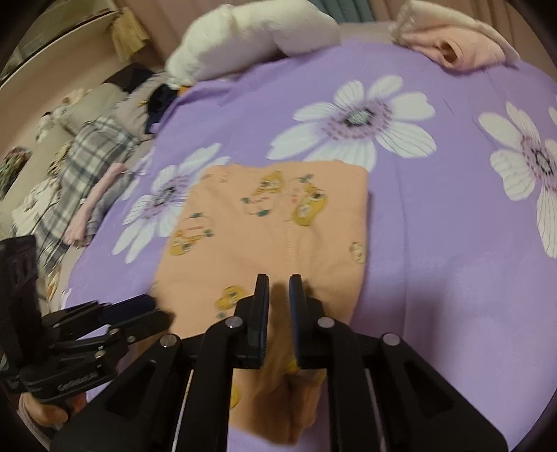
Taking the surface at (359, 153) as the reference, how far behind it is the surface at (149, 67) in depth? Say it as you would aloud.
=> eighty centimetres
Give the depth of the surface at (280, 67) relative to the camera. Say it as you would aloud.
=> thirty-seven centimetres
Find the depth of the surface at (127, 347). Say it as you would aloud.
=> ten centimetres
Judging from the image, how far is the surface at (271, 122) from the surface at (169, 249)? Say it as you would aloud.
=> twenty-seven centimetres
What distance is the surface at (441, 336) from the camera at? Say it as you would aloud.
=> nine centimetres
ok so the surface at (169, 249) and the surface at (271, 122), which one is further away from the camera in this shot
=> the surface at (271, 122)
